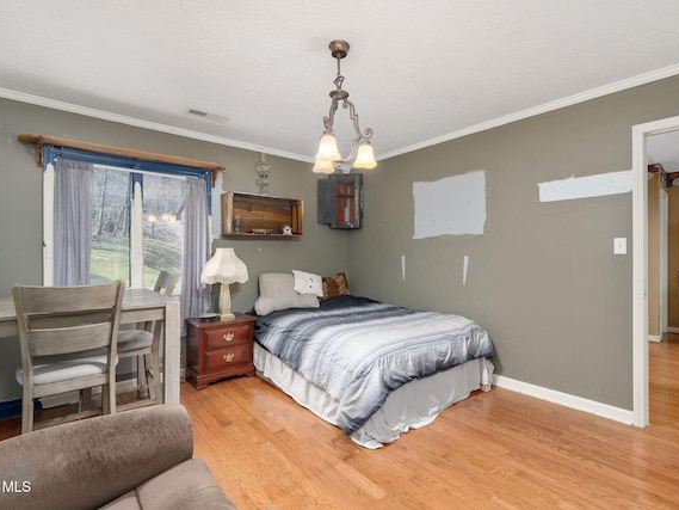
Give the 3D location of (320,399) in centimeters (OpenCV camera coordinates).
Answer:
(-14, 106, 256)

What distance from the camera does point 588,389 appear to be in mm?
2573

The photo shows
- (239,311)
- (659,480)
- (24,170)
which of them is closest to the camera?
(659,480)

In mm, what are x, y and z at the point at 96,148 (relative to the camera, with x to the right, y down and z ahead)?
(-1972, -862, 2889)

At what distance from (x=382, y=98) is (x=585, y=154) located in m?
1.61

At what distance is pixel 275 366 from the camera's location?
3112 mm

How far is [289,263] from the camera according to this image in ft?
13.7

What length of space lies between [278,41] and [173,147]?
189 cm

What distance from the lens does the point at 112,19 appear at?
185 centimetres

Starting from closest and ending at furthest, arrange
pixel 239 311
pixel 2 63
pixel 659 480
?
pixel 659 480
pixel 2 63
pixel 239 311

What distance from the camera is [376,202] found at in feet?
14.1

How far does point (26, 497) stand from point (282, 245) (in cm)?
328

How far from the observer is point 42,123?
110 inches

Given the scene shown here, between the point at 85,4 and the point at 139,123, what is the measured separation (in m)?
1.56

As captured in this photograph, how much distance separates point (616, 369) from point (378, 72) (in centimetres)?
268

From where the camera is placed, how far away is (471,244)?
130 inches

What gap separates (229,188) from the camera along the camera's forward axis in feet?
12.3

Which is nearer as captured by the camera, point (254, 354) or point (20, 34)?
point (20, 34)

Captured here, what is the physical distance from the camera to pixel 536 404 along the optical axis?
2.72 meters

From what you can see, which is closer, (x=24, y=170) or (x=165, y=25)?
(x=165, y=25)

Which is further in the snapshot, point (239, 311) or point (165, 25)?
point (239, 311)

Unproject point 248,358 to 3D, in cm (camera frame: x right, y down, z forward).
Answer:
(-86, 99, 336)

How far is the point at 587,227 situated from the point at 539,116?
1002mm
